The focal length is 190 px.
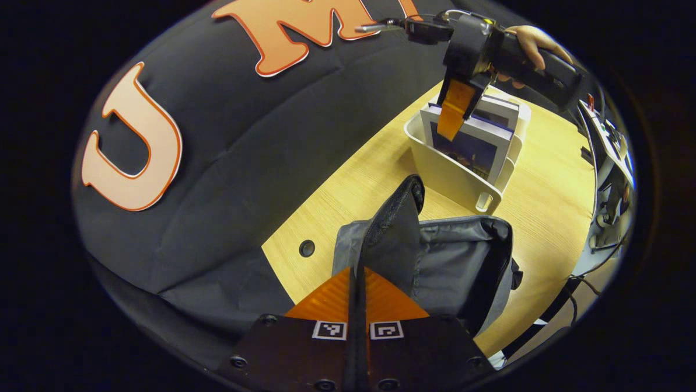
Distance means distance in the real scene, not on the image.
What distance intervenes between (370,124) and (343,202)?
298 mm

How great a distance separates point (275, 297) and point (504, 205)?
0.780m

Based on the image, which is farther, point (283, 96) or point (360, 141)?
point (360, 141)

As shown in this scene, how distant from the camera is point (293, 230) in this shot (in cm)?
57.2

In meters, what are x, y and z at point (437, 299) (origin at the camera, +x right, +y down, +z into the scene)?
(0.184, 0.246, 0.299)

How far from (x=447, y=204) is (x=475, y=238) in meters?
0.131

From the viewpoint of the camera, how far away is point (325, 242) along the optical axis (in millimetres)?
504

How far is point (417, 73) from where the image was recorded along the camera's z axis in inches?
20.34

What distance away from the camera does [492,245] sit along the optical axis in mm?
290

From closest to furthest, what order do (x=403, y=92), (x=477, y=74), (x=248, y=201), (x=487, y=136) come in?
(x=477, y=74)
(x=487, y=136)
(x=248, y=201)
(x=403, y=92)

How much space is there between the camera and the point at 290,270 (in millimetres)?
498

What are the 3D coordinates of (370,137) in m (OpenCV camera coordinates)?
(0.078, -0.229, 0.612)

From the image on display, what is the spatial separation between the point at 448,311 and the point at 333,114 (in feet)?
1.954

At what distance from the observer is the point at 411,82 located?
0.537 metres

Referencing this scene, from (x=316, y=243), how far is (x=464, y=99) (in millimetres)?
506

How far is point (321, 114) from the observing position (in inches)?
16.63

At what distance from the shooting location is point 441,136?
296mm

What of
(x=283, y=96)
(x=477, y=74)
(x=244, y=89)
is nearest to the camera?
(x=477, y=74)

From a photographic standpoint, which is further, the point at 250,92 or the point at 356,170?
the point at 356,170

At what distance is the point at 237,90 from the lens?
249 millimetres

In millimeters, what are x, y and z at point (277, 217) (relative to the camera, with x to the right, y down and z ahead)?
(-224, 76, 558)

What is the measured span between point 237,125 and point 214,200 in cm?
20.4
